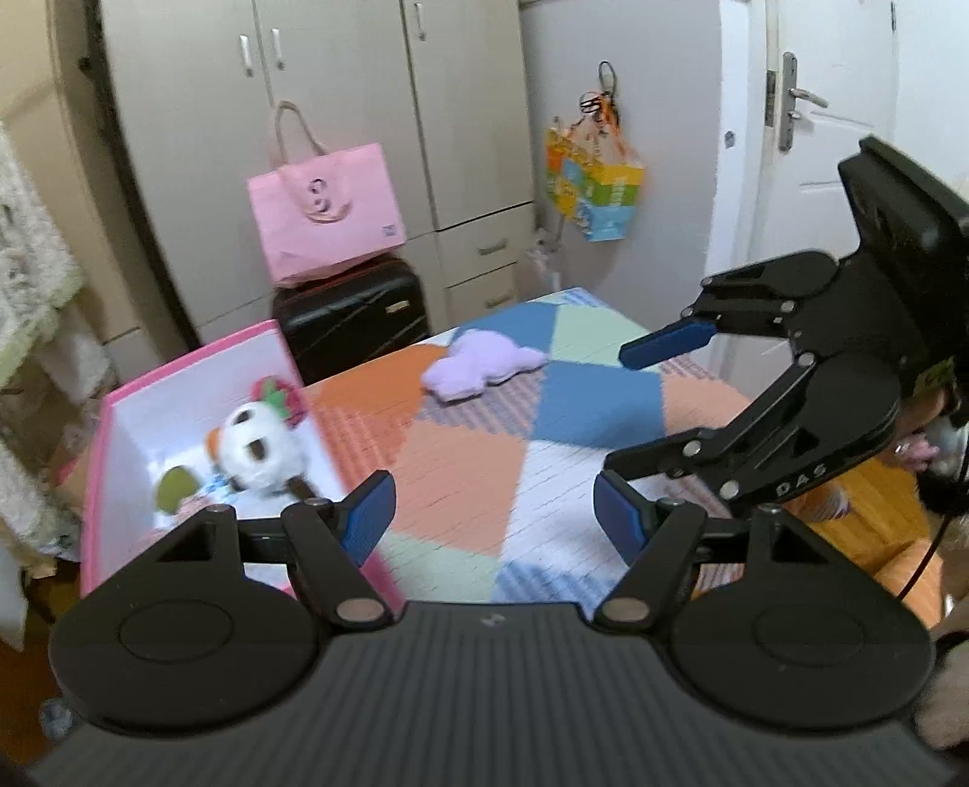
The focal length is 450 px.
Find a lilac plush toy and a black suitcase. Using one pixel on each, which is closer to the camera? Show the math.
Lilac plush toy: pixel (479, 359), depth ~ 46.0 cm
Black suitcase: pixel (338, 323), depth ~ 94.5 cm
Depths: 46.0 < 94.5
Closer: lilac plush toy
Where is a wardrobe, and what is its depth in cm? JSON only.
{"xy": [425, 80], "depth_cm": 95.9}
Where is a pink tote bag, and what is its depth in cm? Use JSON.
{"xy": [327, 214], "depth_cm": 90.9}
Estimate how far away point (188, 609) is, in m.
0.049
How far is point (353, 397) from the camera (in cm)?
47.5
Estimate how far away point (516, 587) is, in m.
0.300
